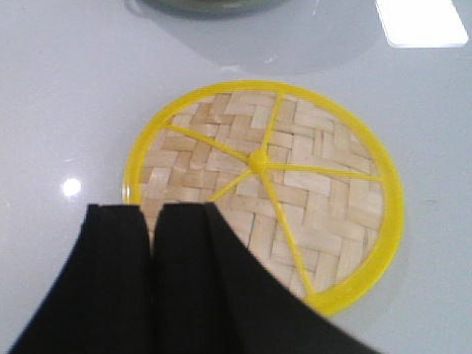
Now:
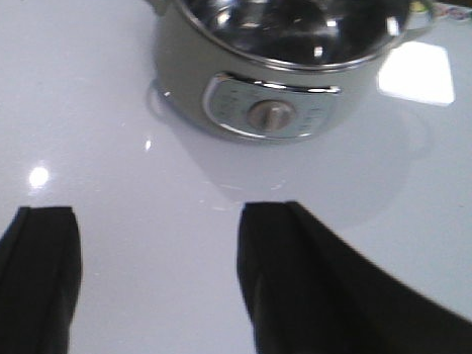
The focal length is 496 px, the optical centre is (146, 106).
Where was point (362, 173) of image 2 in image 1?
[341, 20]
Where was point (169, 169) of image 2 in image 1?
[155, 52]
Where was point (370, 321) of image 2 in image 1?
on the gripper
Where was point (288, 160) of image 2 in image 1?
[268, 24]
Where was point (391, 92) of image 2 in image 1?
out of view
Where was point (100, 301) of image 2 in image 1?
[108, 162]
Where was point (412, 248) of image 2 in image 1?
[401, 68]
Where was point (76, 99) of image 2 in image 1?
[58, 16]
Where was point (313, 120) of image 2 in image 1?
out of view
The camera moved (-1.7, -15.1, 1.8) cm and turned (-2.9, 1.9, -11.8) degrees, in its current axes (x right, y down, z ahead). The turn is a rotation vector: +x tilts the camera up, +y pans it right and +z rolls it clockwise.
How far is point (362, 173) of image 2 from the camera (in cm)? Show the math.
Match in image 1: (341, 20)
Lens distortion: small
Without the rotation = (341, 20) rotated by (2.9, -1.9, 11.8) degrees = (340, 35)
Shift in y = 35 − 173 = -138 px
Pixels from centre = 35 − 106 = -71 px
Depth = (focal length × move down − pixels from centre × move ahead) / shift = (496 × (-15.1) − (-71) × 1.8) / (-138) = (-7489.6 − (-127.8)) / (-138) = -7361.8 / (-138) = 53.3 cm
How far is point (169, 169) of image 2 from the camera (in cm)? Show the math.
Match in image 1: (155, 52)
Lens distortion: small
Without the rotation = (155, 52) rotated by (2.9, -1.9, 11.8) degrees = (152, 28)
Shift in y = 28 − 169 = -141 px
Pixels from centre = 28 − 106 = -78 px
Depth = (focal length × move down − pixels from centre × move ahead) / shift = (496 × (-15.1) − (-78) × 1.8) / (-141) = (-7489.6 − (-140.4)) / (-141) = -7349.2 / (-141) = 52.1 cm
